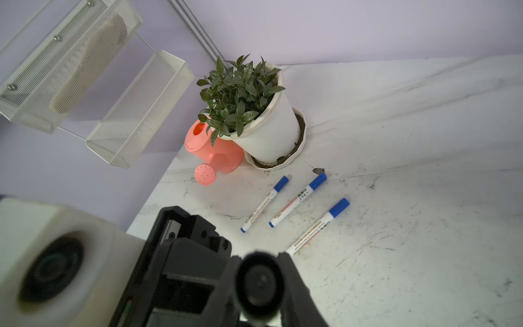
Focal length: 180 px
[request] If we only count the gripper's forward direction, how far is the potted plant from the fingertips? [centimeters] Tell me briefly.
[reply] 20.9cm ahead.
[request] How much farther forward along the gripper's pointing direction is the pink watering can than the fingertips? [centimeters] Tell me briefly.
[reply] Estimated 31.7cm.
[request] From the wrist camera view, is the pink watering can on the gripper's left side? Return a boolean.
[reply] true
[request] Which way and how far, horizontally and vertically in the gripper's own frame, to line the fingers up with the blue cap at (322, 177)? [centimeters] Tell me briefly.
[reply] Move the gripper 11.6cm right and 9.0cm down.
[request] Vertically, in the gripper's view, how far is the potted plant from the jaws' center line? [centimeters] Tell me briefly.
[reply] Just 2.0cm up.
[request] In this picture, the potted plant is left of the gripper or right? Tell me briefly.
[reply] Pretty sure it's left.
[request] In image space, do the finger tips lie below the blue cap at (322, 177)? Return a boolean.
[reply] True.
